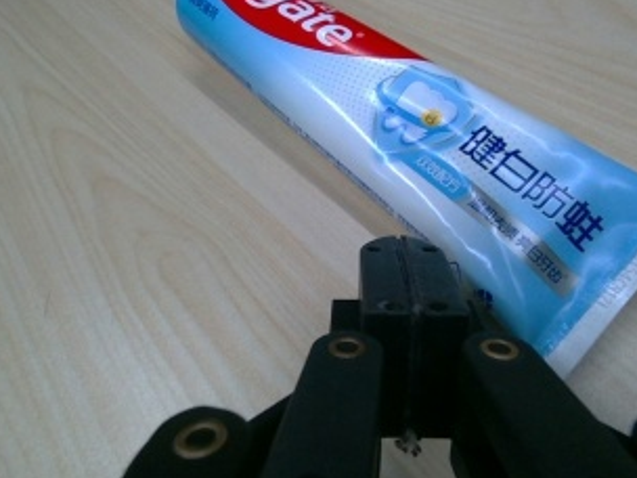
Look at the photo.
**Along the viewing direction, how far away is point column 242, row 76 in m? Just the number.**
0.161

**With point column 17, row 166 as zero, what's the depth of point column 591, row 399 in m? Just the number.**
-0.093

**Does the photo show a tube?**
yes

